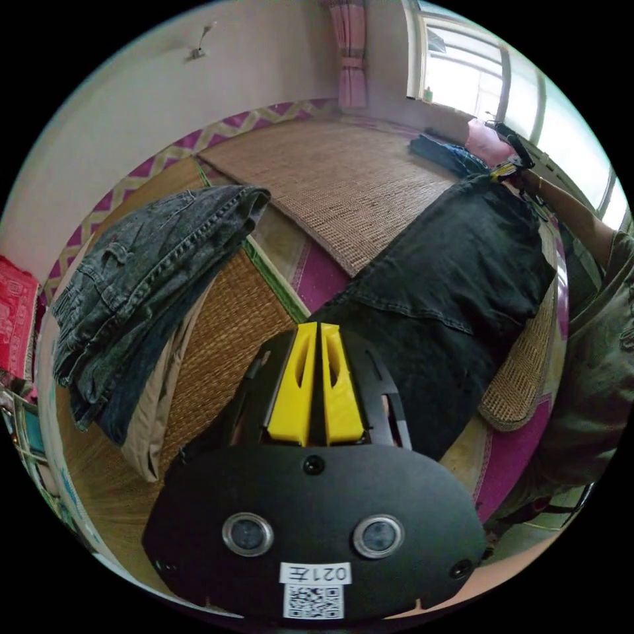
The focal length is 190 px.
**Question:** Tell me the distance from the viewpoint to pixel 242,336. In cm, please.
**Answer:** roughly 21.6 cm

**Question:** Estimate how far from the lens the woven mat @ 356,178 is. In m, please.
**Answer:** roughly 0.390 m

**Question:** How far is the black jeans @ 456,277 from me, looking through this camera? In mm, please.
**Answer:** roughly 247 mm

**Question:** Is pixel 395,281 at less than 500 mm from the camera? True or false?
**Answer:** true

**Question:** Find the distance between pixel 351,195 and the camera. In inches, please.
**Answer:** roughly 13.8 in

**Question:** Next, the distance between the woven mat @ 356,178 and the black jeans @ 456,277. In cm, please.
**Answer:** roughly 35.2 cm

